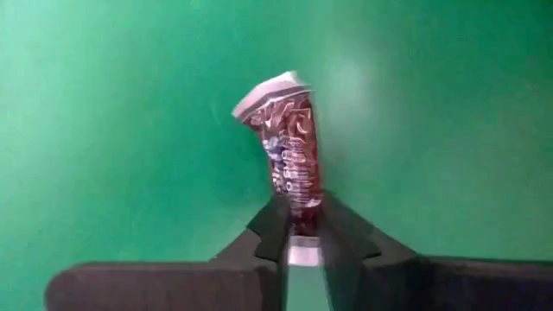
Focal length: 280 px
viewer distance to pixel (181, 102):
0.111m
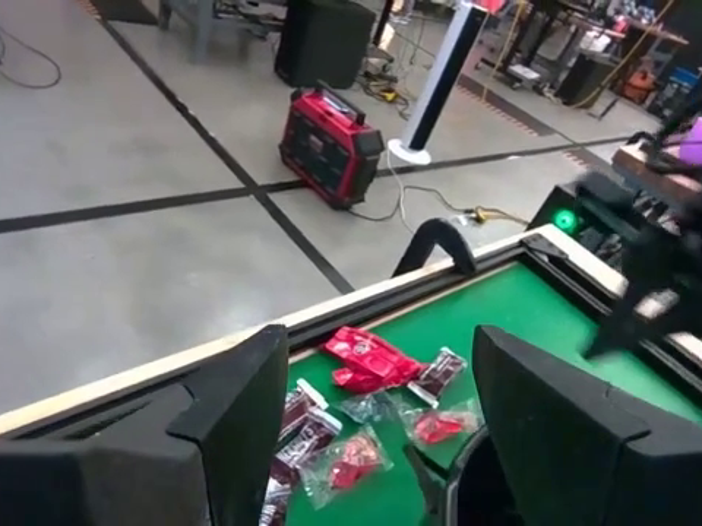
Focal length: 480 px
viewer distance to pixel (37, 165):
1.876m
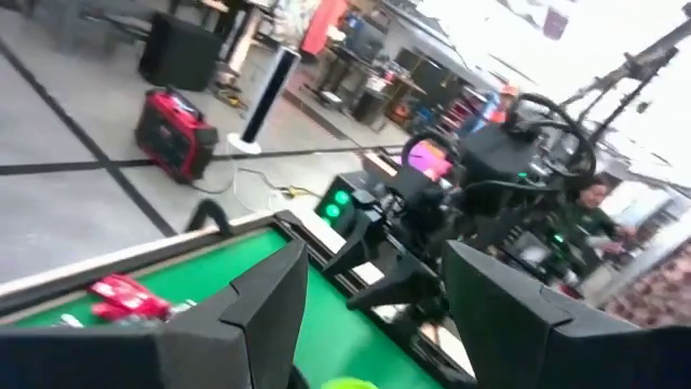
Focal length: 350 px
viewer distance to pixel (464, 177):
0.343m
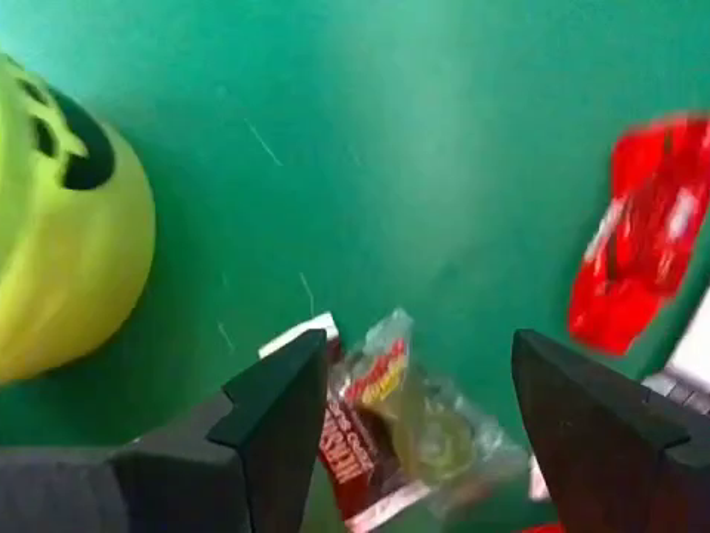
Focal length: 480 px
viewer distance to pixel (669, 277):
0.136m
